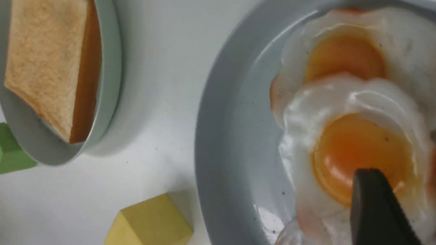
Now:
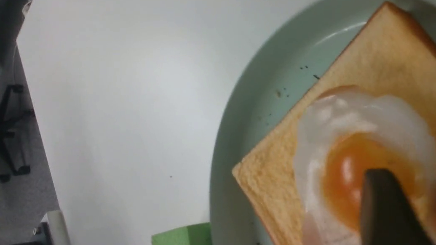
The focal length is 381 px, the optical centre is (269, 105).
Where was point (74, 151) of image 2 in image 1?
out of view
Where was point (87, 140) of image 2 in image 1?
out of view
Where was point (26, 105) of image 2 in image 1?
out of view
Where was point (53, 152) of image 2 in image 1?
out of view
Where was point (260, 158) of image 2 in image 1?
[10, 67]
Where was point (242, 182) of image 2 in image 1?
[9, 86]
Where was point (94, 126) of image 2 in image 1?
out of view
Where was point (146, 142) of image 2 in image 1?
out of view
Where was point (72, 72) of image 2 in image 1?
out of view
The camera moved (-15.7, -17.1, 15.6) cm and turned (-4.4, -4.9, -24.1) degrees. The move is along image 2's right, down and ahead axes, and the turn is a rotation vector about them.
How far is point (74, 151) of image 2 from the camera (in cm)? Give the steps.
In image 1: out of view, so can't triangulate
Estimated depth ≈ 37.5 cm
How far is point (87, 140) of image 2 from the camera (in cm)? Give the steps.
In image 1: out of view, so can't triangulate
Estimated depth ≈ 36.0 cm
